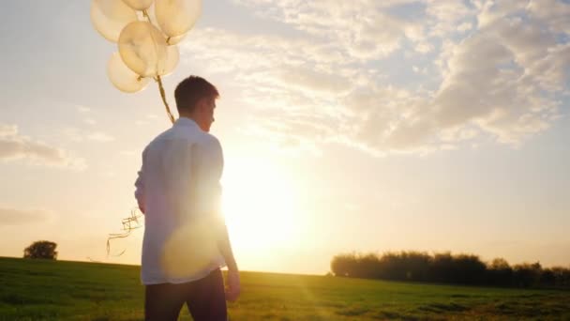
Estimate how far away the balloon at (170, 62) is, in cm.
558.2
